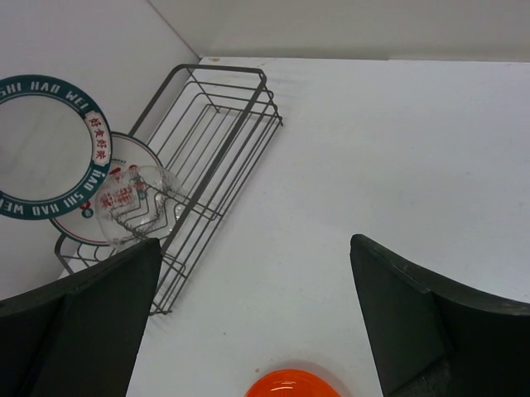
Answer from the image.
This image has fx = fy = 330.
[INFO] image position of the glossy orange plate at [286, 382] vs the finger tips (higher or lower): lower
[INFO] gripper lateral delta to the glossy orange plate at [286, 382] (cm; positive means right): +2.7
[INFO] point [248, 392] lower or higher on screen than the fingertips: lower
